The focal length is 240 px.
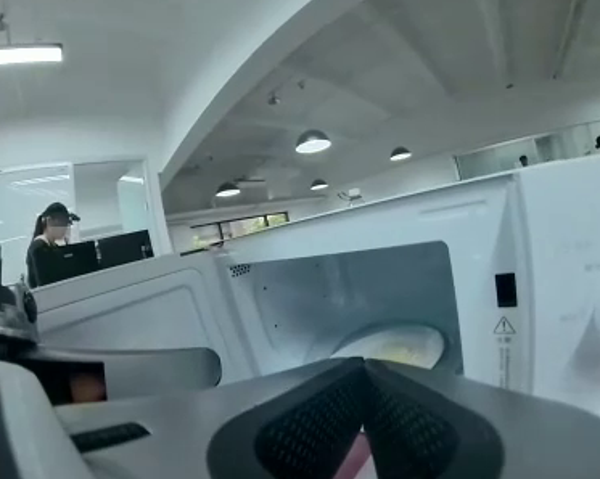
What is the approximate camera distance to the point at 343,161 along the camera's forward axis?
5134 mm

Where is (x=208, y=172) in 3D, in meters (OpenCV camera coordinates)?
(-1.945, -1.363, 5.034)

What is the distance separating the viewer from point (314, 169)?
545.4 cm

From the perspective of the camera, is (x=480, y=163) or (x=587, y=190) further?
(x=480, y=163)

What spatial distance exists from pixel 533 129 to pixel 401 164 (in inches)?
99.93

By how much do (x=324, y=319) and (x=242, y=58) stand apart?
1719mm

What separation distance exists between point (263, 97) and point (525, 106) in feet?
13.657

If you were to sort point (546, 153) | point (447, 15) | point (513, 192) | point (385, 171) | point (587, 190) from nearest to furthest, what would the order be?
point (587, 190)
point (513, 192)
point (447, 15)
point (546, 153)
point (385, 171)

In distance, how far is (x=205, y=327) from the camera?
306mm

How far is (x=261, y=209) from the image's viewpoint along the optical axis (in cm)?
589.1

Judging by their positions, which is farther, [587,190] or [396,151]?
[396,151]

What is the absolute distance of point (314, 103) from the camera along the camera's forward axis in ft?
11.288

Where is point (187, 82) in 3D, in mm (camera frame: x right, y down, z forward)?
(-1141, -1455, 2073)

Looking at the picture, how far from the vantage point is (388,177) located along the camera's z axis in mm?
4671

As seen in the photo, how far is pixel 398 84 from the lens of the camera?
9.838 feet

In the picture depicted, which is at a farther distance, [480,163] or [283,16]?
[480,163]

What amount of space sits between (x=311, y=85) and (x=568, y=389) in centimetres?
368.7

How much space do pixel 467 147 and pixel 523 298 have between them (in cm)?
459.3

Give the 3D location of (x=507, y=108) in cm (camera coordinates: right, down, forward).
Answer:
(330.4, -223.8, 272.8)

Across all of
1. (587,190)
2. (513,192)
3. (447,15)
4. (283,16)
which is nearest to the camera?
(587,190)

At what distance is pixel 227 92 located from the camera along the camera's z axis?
66.23 inches

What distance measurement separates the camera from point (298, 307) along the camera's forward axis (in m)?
0.431

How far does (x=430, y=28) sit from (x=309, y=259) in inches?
122.48
